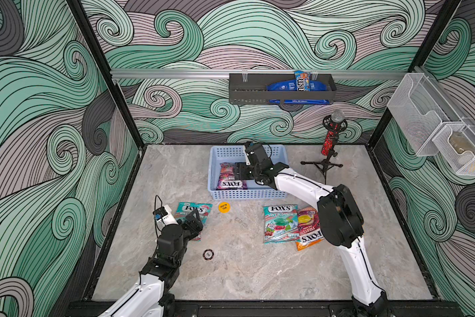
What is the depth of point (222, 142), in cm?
126.5
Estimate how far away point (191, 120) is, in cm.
119.5
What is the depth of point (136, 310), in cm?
50.6
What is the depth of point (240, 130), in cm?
121.4
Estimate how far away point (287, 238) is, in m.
0.893
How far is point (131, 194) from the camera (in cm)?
104.6
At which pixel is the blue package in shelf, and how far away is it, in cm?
(286, 85), 94.9 cm
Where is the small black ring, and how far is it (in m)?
(208, 254), 0.878 m
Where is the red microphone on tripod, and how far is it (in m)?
(333, 124), 0.977 m
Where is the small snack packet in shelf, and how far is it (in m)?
(302, 78), 0.927 m
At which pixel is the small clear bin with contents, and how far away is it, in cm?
(457, 143), 68.9 cm
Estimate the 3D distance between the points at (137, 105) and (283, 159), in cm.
70.4
